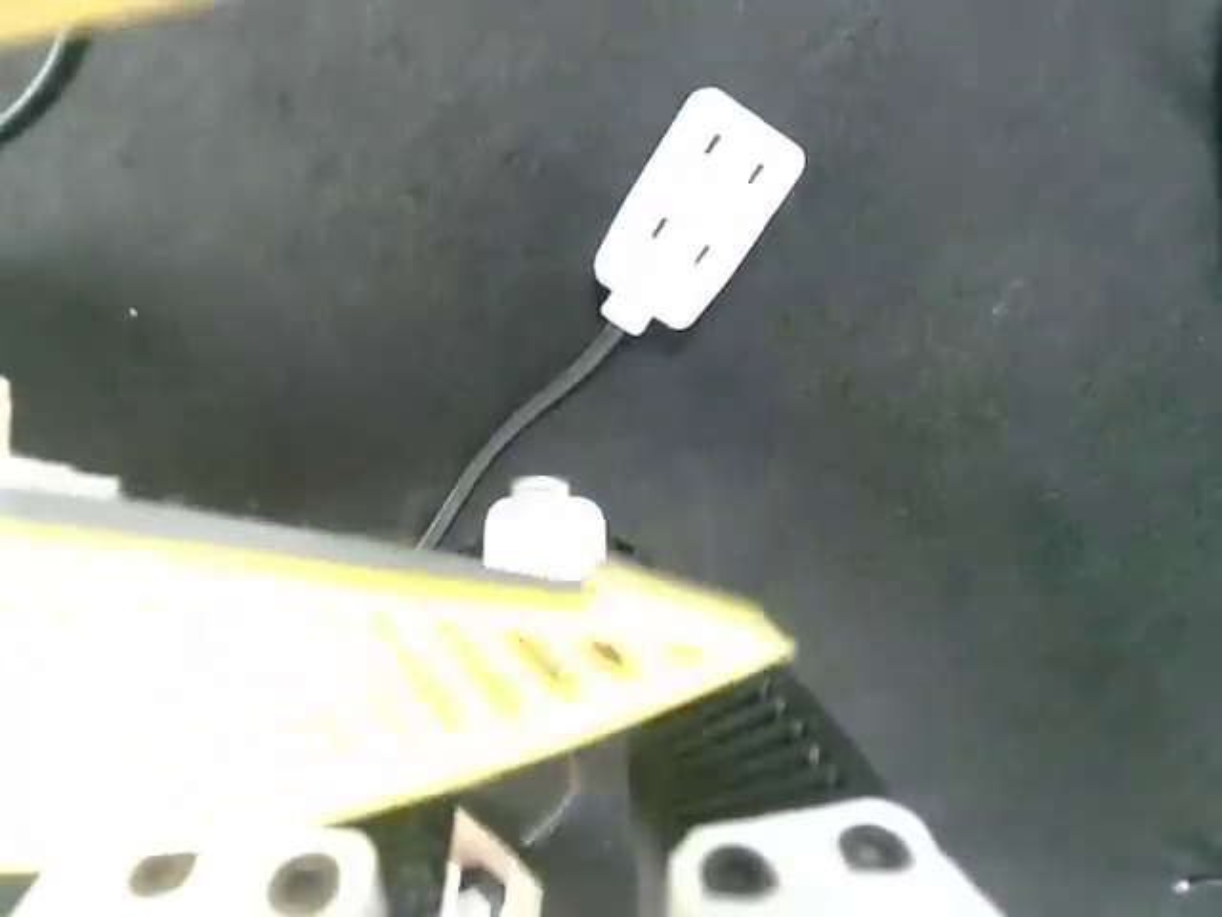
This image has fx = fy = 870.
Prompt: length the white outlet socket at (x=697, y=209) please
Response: about 61 mm

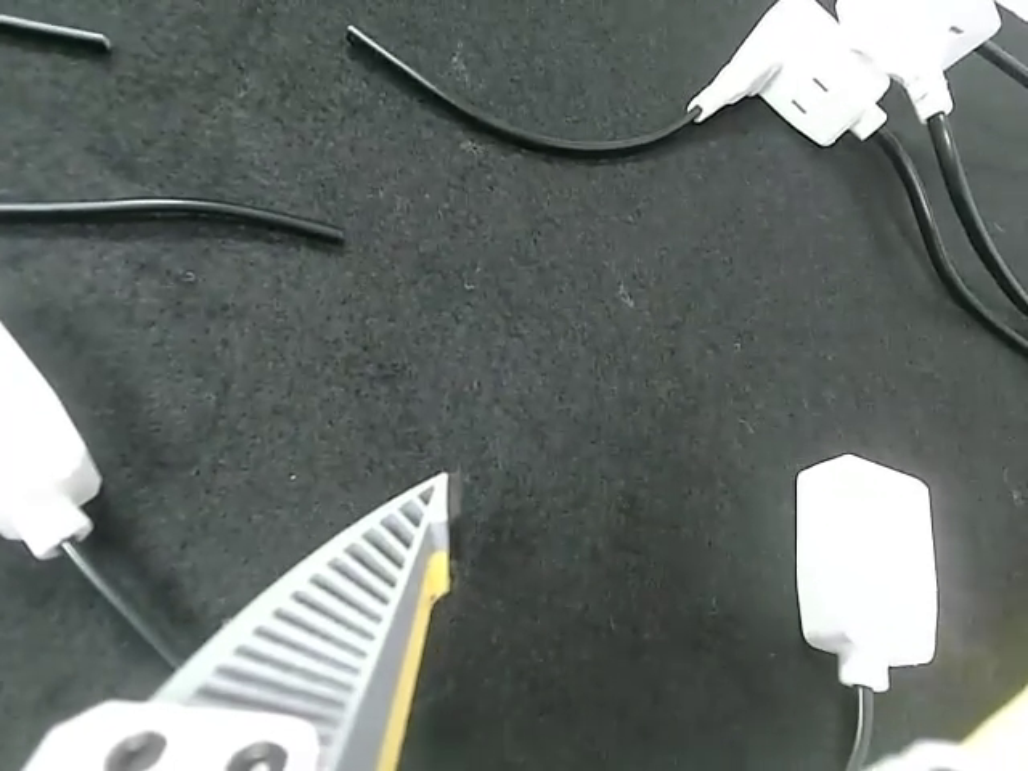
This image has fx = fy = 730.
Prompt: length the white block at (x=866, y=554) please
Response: about 58 mm

